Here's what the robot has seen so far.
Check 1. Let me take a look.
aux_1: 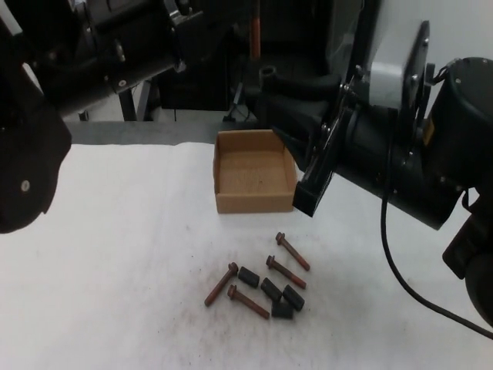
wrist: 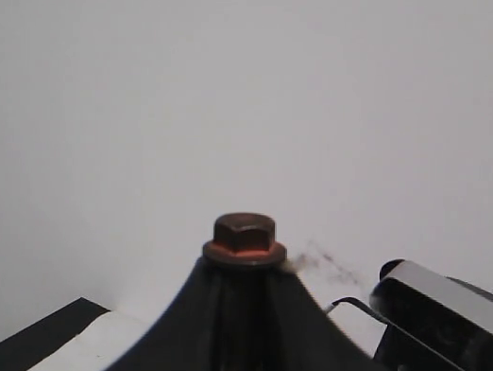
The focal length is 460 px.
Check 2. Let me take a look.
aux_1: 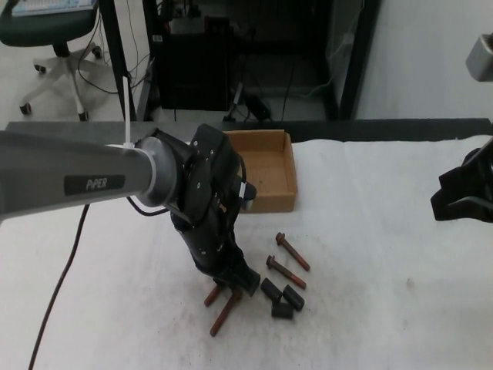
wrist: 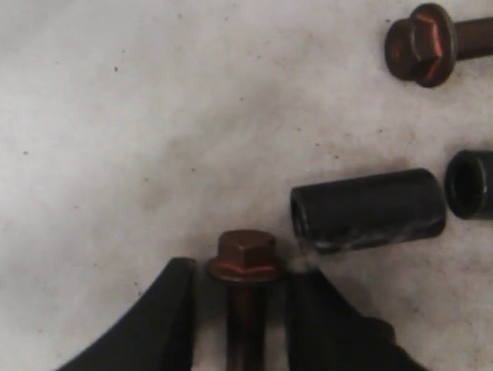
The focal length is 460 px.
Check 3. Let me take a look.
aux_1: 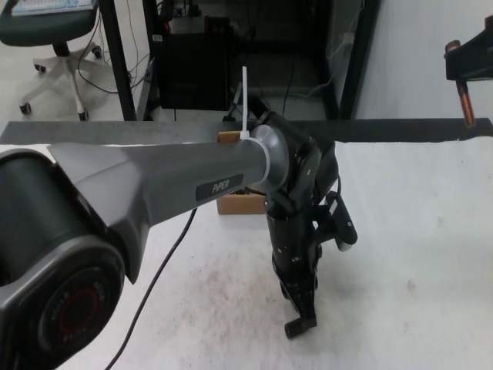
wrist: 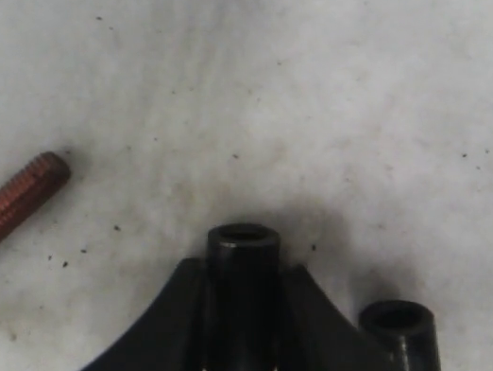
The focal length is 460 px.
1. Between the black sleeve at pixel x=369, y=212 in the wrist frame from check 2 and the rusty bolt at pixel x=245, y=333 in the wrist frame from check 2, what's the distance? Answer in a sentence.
The 3D distance between the black sleeve at pixel x=369, y=212 in the wrist frame from check 2 and the rusty bolt at pixel x=245, y=333 in the wrist frame from check 2 comes to 4.2 centimetres.
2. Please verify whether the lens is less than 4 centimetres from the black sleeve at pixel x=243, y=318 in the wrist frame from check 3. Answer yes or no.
No.
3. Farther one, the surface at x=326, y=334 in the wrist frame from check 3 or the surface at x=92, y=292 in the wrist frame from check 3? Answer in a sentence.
Comparing how far the surface at x=326, y=334 in the wrist frame from check 3 and the surface at x=92, y=292 in the wrist frame from check 3 are from the camera, the farther is the surface at x=92, y=292 in the wrist frame from check 3.
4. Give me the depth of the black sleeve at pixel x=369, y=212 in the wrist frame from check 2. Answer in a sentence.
The black sleeve at pixel x=369, y=212 in the wrist frame from check 2 lies at roughly 11.2 centimetres from the camera.
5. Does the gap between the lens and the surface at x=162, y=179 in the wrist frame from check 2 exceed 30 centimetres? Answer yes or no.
No.
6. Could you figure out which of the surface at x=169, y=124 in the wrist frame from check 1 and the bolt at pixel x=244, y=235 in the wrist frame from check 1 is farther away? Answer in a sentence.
Seen from the camera, of the surface at x=169, y=124 in the wrist frame from check 1 and the bolt at pixel x=244, y=235 in the wrist frame from check 1 the further one is the surface at x=169, y=124 in the wrist frame from check 1.
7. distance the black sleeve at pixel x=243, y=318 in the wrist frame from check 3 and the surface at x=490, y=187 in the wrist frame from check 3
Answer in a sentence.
The Euclidean distance from the black sleeve at pixel x=243, y=318 in the wrist frame from check 3 to the surface at x=490, y=187 in the wrist frame from check 3 measures 7.4 centimetres.
